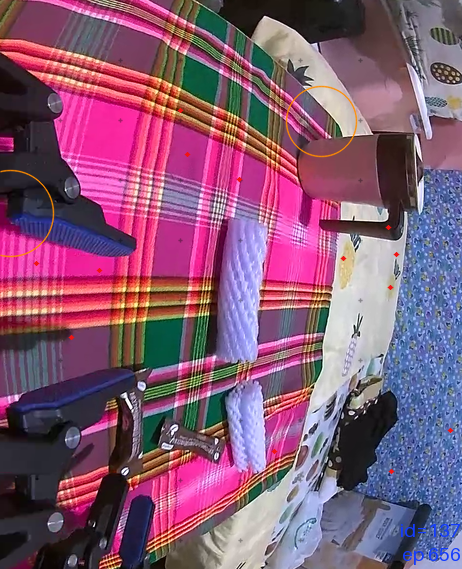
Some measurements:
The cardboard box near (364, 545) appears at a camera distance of 774 mm.
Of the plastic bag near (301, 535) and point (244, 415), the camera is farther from the plastic bag near (301, 535).
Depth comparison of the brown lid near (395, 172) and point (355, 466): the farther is point (355, 466).
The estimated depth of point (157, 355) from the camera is 202 mm.
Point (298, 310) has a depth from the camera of 353 mm.
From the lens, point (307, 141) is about 322 mm away.
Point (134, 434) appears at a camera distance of 175 mm.
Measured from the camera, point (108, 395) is 91 mm away.
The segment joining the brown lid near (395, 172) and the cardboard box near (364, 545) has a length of 1345 mm.
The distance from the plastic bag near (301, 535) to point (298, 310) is 1000 mm.
